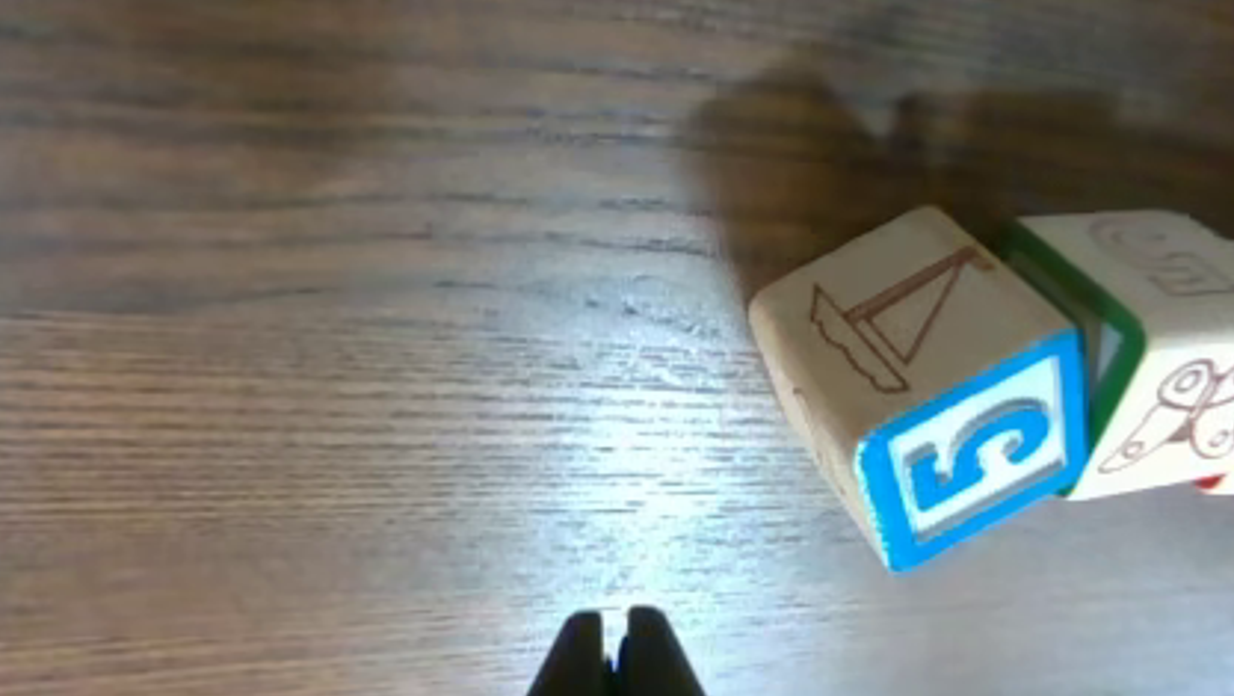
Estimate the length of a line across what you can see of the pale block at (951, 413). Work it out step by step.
Real size ≈ 4.0 cm
Edge pixels: (861, 237), (1004, 516)
Apparent size = √((1004 − 861)² + (516 − 237)²) = 314 px
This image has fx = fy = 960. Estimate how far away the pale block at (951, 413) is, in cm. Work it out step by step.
Depth = focal length × real size / apparent size = 960 × 4.0 / 314 = 12.2 cm
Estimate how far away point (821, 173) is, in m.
0.12
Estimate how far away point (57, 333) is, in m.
0.10
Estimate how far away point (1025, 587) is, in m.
0.20
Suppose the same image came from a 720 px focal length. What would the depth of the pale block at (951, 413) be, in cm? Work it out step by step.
Depth = focal length × real size / apparent size = 720 × 4.0 / 314 = 9.2 cm
